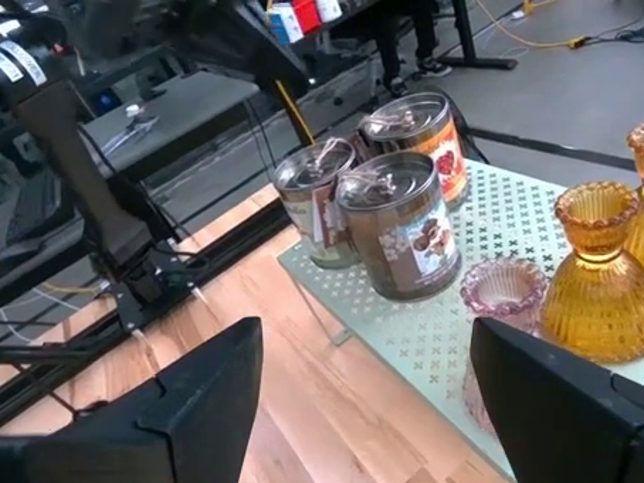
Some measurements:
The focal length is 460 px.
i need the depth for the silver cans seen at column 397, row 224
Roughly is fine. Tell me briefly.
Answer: Estimated at 31 centimetres.
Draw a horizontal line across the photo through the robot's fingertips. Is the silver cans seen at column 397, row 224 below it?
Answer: No.
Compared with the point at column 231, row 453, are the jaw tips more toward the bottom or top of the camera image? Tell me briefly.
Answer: The jaw tips are nearer the top of the camera image than the point at column 231, row 453.
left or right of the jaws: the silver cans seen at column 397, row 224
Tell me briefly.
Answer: The silver cans seen at column 397, row 224? right.
